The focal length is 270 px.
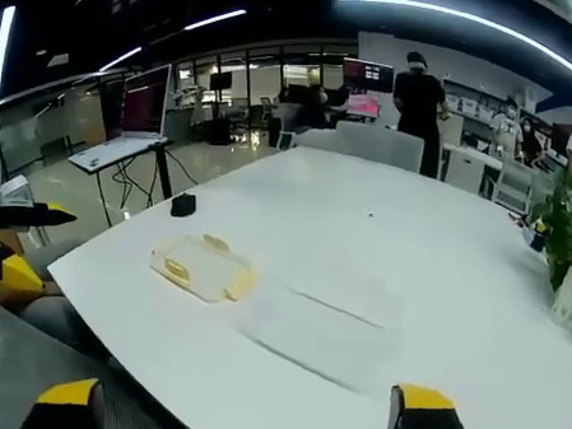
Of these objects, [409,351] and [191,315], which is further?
[191,315]

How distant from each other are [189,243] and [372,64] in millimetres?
2946

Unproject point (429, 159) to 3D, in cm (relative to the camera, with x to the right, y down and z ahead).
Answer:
(127.4, -51.4, 209.7)

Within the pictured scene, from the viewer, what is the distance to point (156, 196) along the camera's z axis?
241.1cm

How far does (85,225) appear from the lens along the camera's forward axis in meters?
1.861

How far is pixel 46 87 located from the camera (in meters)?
3.251

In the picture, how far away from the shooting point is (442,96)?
190.7cm

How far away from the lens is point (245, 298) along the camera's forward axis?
1.225 ft

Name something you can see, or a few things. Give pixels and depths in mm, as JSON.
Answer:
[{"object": "screens", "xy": [368, 74], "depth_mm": 2605}]

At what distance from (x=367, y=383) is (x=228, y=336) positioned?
183mm

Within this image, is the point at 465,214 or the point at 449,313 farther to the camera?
the point at 465,214

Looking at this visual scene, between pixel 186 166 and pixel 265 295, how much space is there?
333.9 cm

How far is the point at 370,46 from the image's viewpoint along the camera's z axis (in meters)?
3.898

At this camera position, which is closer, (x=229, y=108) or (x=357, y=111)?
(x=357, y=111)

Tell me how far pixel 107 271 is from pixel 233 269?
0.776 feet

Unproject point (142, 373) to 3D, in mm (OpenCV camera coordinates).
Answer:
(-164, 184, 239)

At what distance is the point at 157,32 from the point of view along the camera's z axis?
4.155m

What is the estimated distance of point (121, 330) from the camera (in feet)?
0.955
